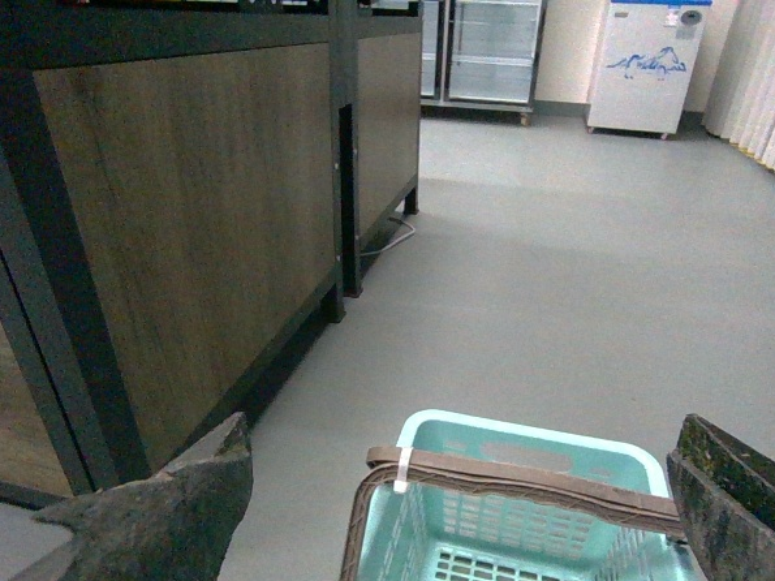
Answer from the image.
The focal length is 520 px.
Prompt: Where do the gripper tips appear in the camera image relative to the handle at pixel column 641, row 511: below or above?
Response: The gripper tips appear above the handle at pixel column 641, row 511 in the camera image.

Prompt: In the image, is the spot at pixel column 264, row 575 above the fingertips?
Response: No.

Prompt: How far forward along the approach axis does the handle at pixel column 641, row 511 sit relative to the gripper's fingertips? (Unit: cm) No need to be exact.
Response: Estimated 18 centimeters.

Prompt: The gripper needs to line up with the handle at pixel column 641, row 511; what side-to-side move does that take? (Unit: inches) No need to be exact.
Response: Best guess: 6 inches to the right.

